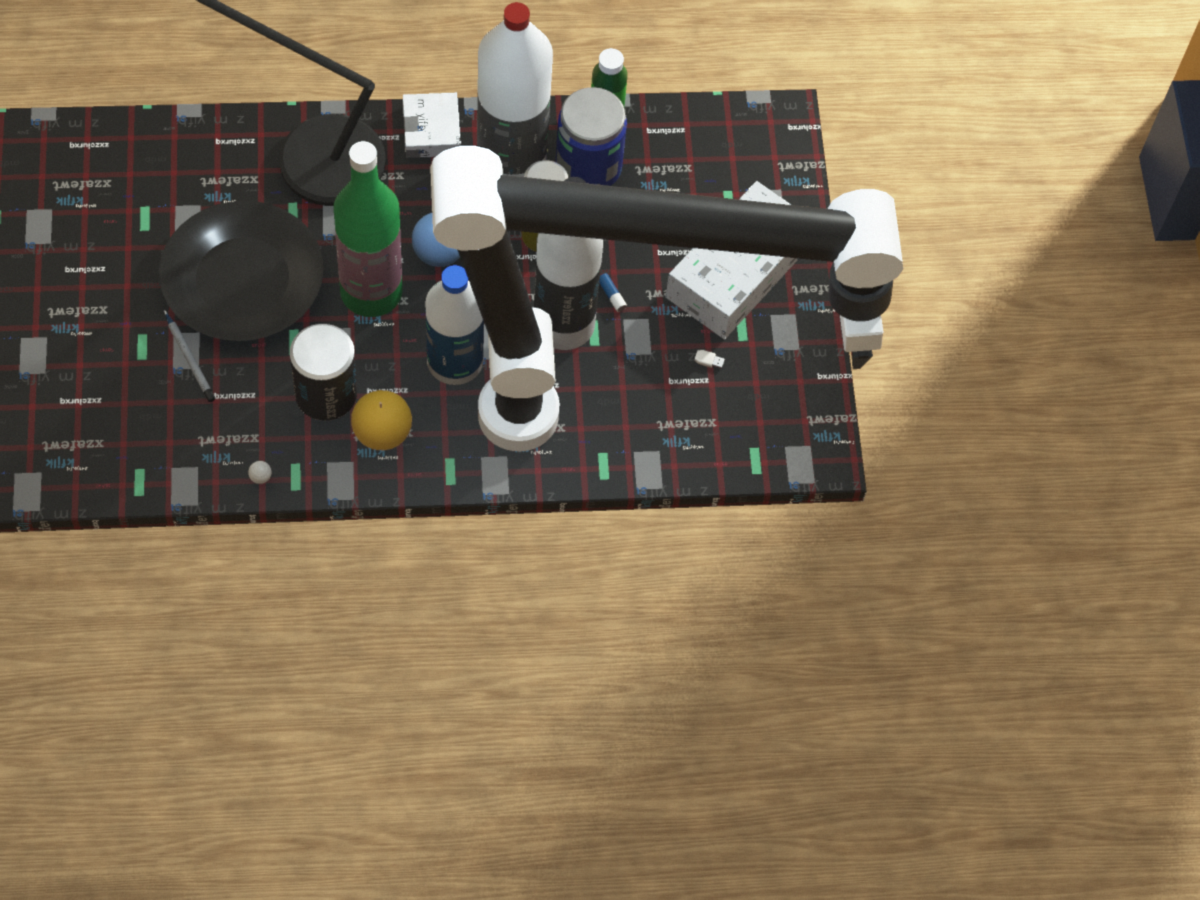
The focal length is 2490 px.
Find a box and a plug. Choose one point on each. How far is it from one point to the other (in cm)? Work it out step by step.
Box: pixel (430, 124), depth ≈ 312.8 cm
Plug: pixel (708, 359), depth ≈ 301.7 cm
Gap in the image plane ≈ 45.6 cm
Depth gap = 312.8 - 301.7 = 11.1 cm
Straight-line distance = √(gap in the image plane² + depth gap²) = √(45.6² + 11.1²) = 46.9 cm
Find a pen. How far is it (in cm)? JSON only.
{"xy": [190, 359], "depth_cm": 297.9}
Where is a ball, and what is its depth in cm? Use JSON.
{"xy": [259, 472], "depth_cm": 289.9}
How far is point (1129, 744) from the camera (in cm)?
374.3
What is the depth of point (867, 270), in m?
2.657
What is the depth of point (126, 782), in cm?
363.7
